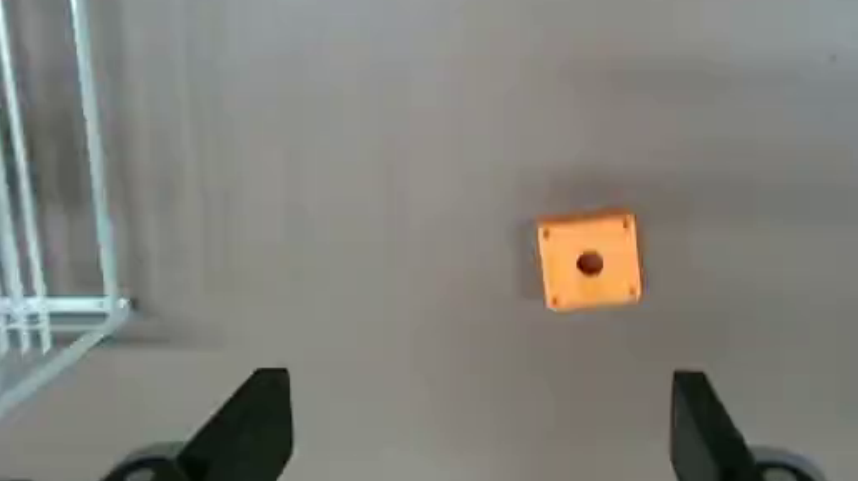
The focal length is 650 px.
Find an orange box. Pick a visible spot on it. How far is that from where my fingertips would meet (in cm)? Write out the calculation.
Where the fingertips would meet: at (485, 380), depth ≈ 15.6 cm
Orange box: at (588, 252), depth ≈ 52.0 cm
Forward = object depth - fingertip depth = 52.0 - 15.6 = 36.4 cm
Right of the fingertips ≈ 6.4 cm
Down from the fingertips ≈ 1.5 cm
Straight-line distance = √(forward² + right² + down²) = √(36.4² + 6.4² + 1.5²) = 37.0 cm
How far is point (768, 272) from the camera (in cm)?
55.8
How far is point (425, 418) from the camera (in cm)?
57.9
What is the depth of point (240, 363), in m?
0.564
